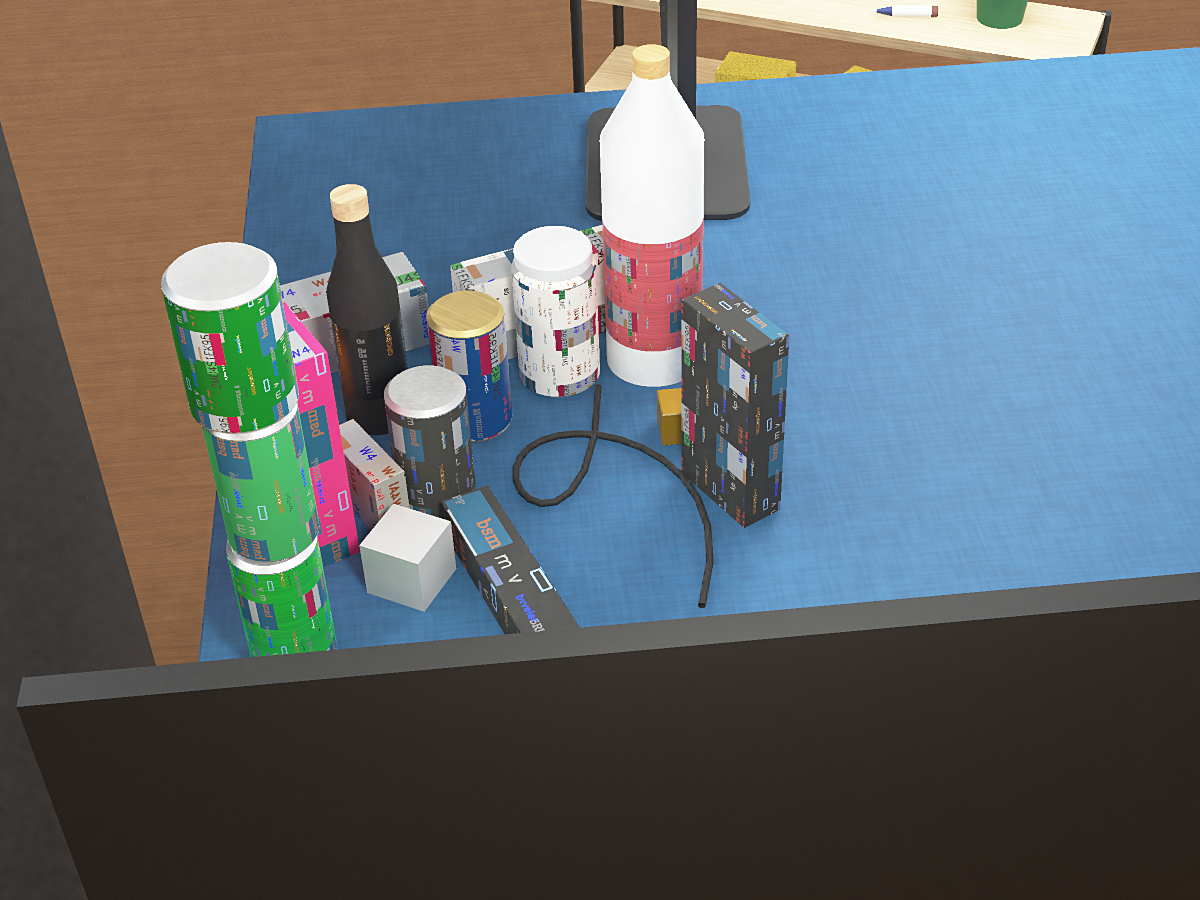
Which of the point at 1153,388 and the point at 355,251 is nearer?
the point at 355,251

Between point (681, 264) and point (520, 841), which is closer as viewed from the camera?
point (520, 841)

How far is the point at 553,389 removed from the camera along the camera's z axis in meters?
1.57

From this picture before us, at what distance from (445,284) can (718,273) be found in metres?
0.27

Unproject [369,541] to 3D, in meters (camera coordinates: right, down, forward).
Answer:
(-0.180, 0.072, 1.368)

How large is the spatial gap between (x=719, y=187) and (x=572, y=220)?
15.9 cm

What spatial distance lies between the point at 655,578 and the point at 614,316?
0.27m

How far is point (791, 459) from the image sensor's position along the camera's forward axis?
1507 mm

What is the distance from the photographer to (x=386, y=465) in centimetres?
141.7

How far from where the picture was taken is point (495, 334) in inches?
57.87

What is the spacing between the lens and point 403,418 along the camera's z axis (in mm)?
1383

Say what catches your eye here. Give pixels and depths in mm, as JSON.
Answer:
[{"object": "can", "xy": [231, 337], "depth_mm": 1115}, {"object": "box", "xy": [503, 565], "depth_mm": 1365}]

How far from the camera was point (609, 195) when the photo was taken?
1479 mm

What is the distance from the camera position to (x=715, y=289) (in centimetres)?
138.6

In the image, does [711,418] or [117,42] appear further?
[117,42]

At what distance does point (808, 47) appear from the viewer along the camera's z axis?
13.101 feet

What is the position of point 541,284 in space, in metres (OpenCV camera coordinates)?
(-0.050, -0.142, 1.497)

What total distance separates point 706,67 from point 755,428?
1.32 m
